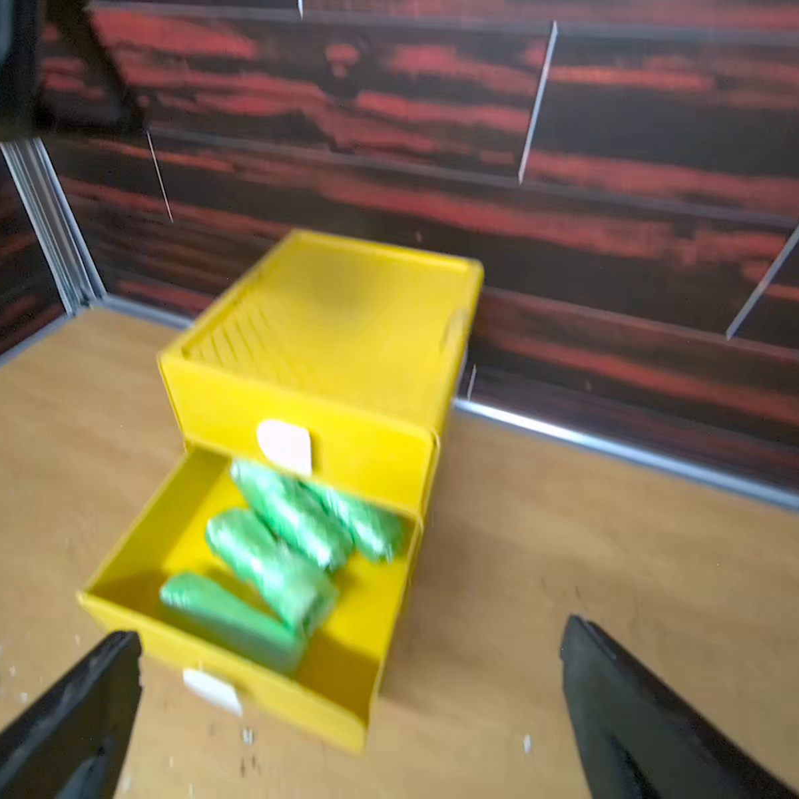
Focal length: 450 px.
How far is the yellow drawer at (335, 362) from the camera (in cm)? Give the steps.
Actual size ≈ 18.1 cm
Opposite edges: (191, 327), (453, 392)
Size in pixels = sqrt((453 - 191)^2 + (392 - 327)^2) = 270 px
Distance from the camera = focal length * actual size / size in pixels = 450 * 18.1 / 270 = 30.2 cm
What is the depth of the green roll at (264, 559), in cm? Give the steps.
Actual size ≈ 10.5 cm
Opposite edges: (218, 514), (325, 617)
Size in pixels = sqrt((325 - 218)^2 + (617 - 514)^2) = 149 px
Distance from the camera = focal length * actual size / size in pixels = 450 * 10.5 / 149 = 31.7 cm
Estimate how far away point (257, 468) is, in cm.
35.0
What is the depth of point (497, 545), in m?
0.448
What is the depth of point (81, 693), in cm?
8.0
